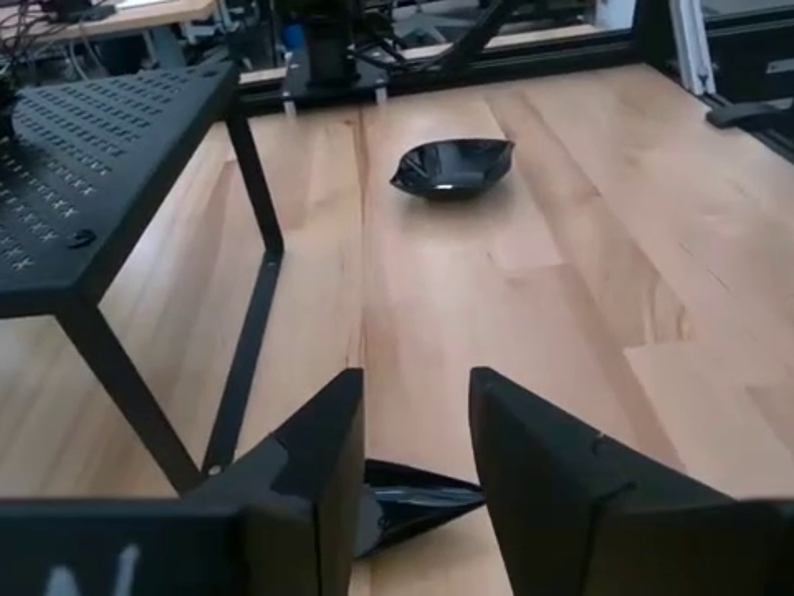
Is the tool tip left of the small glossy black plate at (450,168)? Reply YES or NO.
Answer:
YES
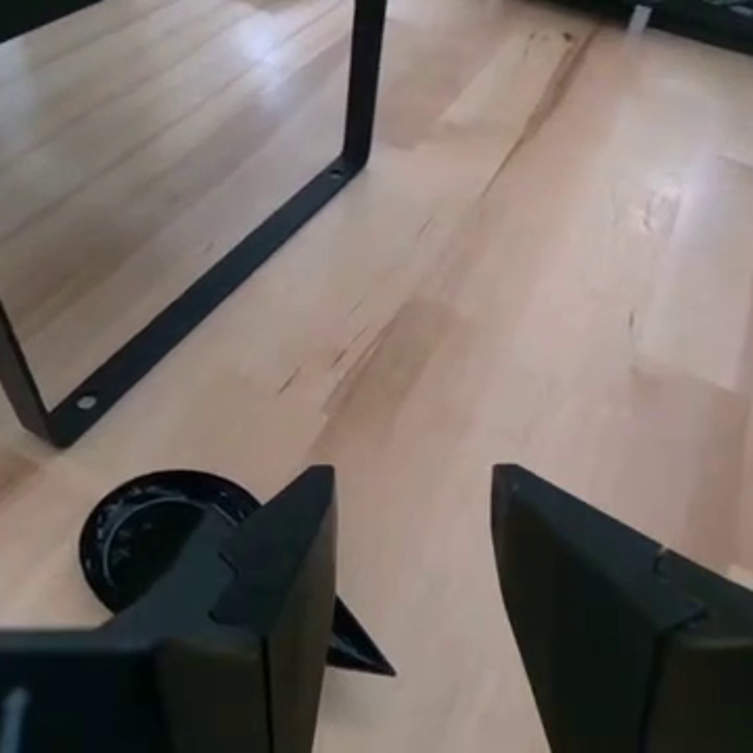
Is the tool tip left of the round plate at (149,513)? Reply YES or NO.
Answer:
NO
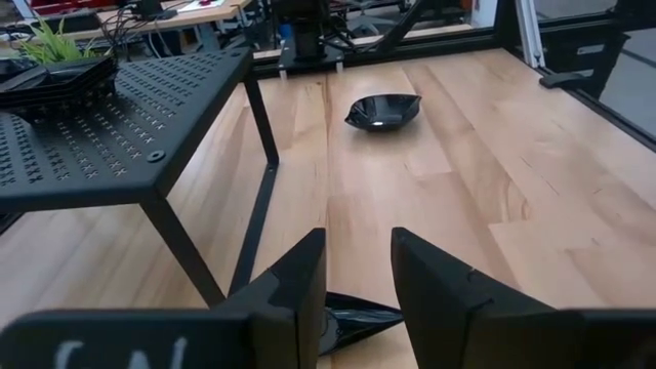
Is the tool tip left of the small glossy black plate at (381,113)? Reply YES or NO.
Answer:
YES
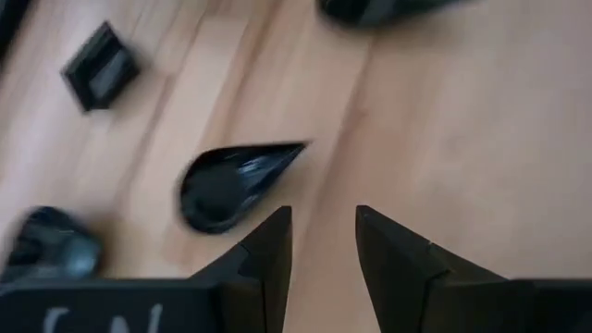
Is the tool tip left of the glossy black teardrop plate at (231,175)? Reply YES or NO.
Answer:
NO
